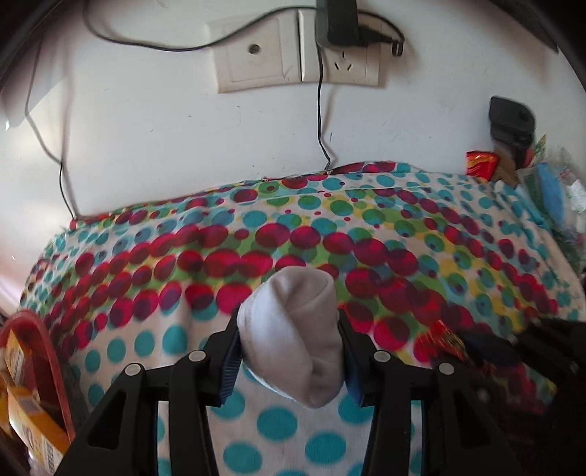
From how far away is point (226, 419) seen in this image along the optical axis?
0.357 ft

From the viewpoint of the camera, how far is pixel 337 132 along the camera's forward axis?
0.751 ft

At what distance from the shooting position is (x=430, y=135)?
0.23m

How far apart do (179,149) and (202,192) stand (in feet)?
0.20

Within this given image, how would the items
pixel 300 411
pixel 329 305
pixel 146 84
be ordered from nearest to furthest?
pixel 329 305, pixel 300 411, pixel 146 84

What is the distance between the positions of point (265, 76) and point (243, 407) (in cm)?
27.0

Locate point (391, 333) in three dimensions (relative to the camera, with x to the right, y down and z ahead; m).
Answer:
(0.072, 0.057, 0.139)

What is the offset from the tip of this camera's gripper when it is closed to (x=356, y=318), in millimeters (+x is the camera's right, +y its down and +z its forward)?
(48, 12, 19)

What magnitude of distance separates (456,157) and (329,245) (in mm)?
277

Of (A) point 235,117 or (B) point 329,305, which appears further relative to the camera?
(A) point 235,117

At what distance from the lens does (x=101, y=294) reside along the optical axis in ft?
0.55

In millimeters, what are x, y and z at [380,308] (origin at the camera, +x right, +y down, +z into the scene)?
(67, 41, 152)

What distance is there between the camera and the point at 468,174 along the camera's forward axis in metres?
0.28

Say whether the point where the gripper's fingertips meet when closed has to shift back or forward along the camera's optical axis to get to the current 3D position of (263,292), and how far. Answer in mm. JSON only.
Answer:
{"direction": "back", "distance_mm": 47}

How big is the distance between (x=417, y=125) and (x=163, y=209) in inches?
13.37

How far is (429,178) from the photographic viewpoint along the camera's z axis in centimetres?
25.9

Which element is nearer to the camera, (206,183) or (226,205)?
(226,205)

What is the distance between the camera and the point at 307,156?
0.820ft

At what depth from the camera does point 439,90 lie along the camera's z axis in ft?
0.59

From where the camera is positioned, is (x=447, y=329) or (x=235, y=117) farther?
(x=235, y=117)

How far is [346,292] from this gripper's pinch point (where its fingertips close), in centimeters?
5.4

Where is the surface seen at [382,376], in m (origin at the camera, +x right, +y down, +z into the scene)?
(0.033, 0.044, 0.066)

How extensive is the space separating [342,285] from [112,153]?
29.9cm

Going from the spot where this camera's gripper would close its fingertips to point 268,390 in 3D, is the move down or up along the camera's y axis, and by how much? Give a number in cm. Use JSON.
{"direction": "down", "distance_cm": 5.1}

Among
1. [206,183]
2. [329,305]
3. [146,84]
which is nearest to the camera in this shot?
[329,305]

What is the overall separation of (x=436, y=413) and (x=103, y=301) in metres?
0.26

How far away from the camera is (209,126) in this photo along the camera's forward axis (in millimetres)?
204
